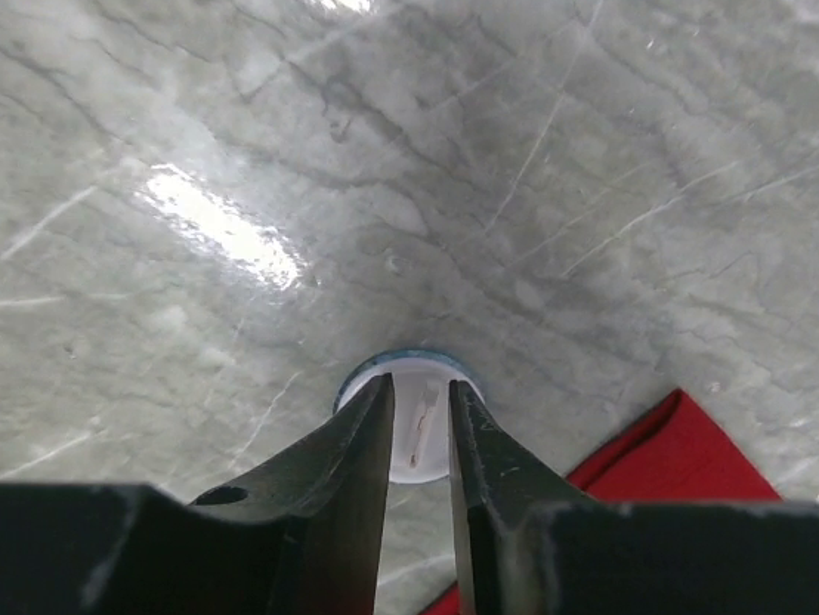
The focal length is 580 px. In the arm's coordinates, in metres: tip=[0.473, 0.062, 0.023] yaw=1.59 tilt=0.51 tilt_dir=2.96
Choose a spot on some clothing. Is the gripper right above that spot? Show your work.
Clothing: at (667, 444)
Going straight down, the gripper lands at: (418, 376)
Gap right in the image: about 0.073 m
Gap up in the image: about -0.024 m
Image right, in the arm's axes = (cos(yaw), sin(yaw)) = (cos(1.59), sin(1.59)) = (-0.019, 1.000)
Image up, in the arm's axes = (-sin(yaw), cos(yaw)) = (-1.000, -0.019)
Move = gap right * image right + gap up * image up = 0.073 * (-0.019, 1.000) + (-0.024) * (-1.000, -0.019) = (0.023, 0.073) m
Target = tip + move = (0.473, 0.062) + (0.023, 0.073) = (0.496, 0.135) m
Distance to move = sqrt(0.023^2 + 0.073^2) = 0.077 m
Lined up (within 0.02 m)? 0.077 >= 0.02, so no
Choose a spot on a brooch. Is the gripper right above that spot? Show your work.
Brooch: at (419, 436)
Going straight down, the gripper lands at: (418, 376)
Gap right in the image: about 0.000 m
Gap up in the image: about -0.020 m
Image right, in the arm's axes = (cos(yaw), sin(yaw)) = (cos(1.59), sin(1.59)) = (-0.019, 1.000)
Image up, in the arm's axes = (-sin(yaw), cos(yaw)) = (-1.000, -0.019)
Move = gap right * image right + gap up * image up = 0.000 * (-0.019, 1.000) + (-0.020) * (-1.000, -0.019) = (0.020, 0.000) m
Target = tip + move = (0.473, 0.062) + (0.020, 0.000) = (0.493, 0.062) m
Distance to move = sqrt(0.020^2 + 0.000^2) = 0.02000 m
Lined up (within 0.02 m)? 0.02000 >= 0.02, so no
